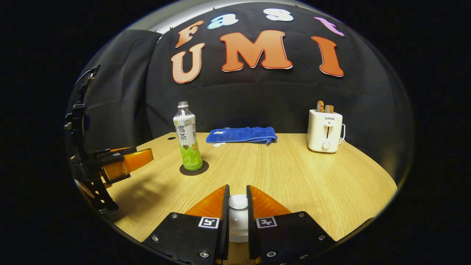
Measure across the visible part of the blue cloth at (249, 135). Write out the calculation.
True size ≈ 32.7 cm
Edges: (208, 135), (276, 135)
Size in the image = 276 − 208 = 68 px
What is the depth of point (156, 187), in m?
0.21
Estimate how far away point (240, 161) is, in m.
0.34
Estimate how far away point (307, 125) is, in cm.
53.3
